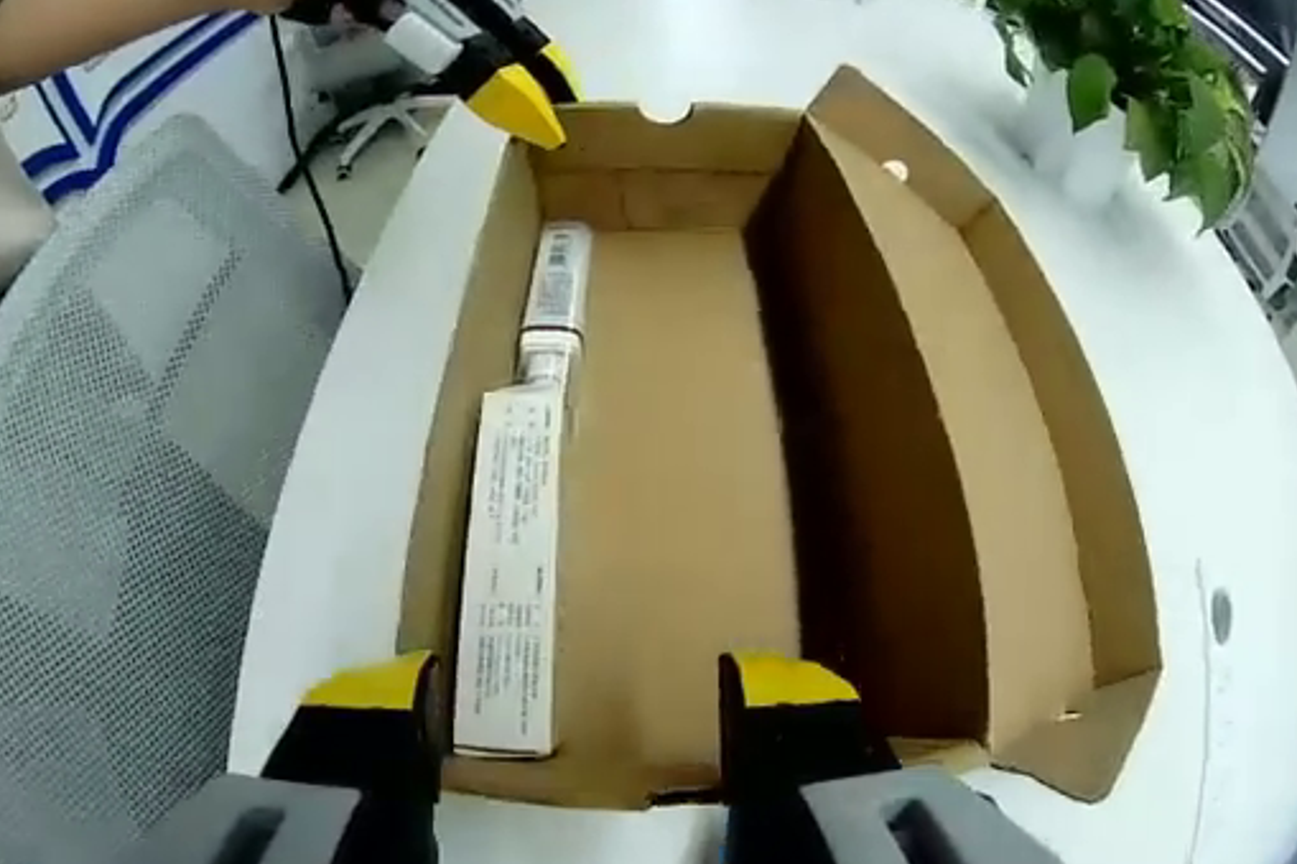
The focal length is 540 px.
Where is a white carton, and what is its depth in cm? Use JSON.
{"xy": [510, 559], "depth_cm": 15.4}
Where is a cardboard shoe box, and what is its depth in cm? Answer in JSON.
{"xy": [844, 460], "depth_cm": 20.2}
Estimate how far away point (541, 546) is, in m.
0.155
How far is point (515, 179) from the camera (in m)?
0.240
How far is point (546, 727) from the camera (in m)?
0.128
